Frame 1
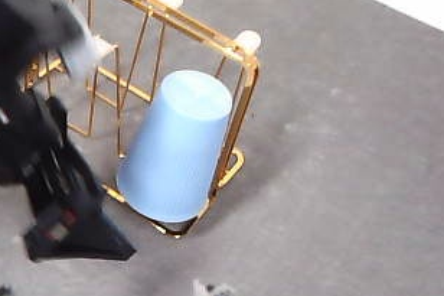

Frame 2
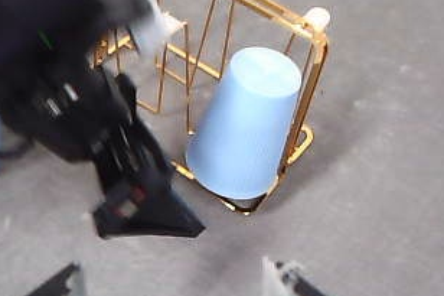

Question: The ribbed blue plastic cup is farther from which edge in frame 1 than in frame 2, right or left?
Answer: right

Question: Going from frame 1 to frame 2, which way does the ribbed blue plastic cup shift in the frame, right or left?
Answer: right

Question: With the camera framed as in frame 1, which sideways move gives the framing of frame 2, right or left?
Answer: left

